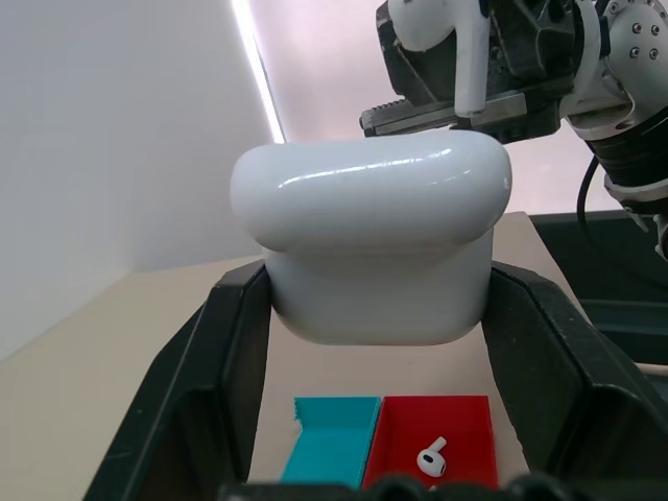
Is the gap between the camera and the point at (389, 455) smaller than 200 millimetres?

no

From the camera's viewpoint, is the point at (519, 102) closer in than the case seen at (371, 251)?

no

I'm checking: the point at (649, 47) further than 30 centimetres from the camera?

no

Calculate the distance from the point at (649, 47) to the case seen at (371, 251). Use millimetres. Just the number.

231

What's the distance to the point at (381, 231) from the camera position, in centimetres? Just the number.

7.4

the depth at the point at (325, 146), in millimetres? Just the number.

78

